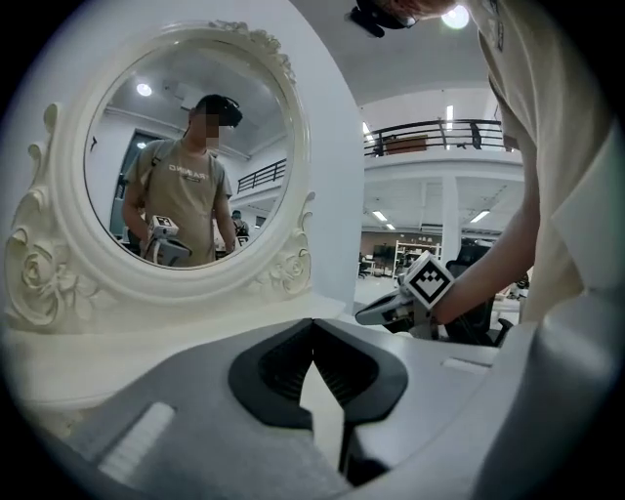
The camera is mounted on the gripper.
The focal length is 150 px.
The depth at the spot at pixel x=411, y=127 is 2.373m.
The distance from the camera to the spot at pixel x=430, y=359 is 0.043m.
Along the optical axis, the spot at pixel x=416, y=125 is offset behind the spot at pixel x=340, y=221 by 1.609m.
The camera's distance to the spot at pixel x=186, y=305 comes out to 0.195m.
The distance of the spot at pixel x=186, y=305 from the spot at pixel x=411, y=127 is about 4.285m.
